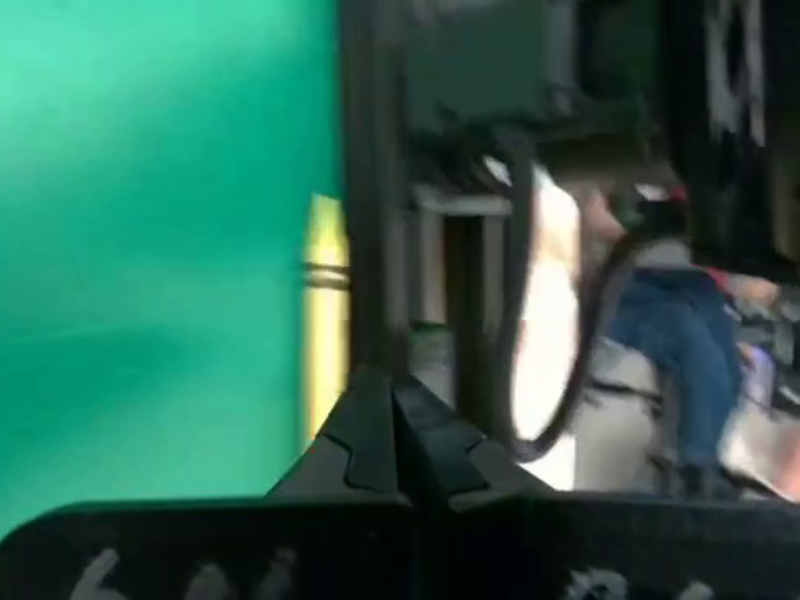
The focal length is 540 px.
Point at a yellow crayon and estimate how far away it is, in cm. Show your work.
Location: (324, 317)
Edges: (304, 317), (349, 318)
Span in the image = √((349 - 304)² + (318 - 317)²) = 45 px
Real span ≈ 1.4 cm
Depth = focal length × real span / span in the image = 540 × 1.4 / 45 = 16.8 cm
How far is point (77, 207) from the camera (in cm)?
11.1
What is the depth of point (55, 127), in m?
0.11
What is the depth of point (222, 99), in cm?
13.2
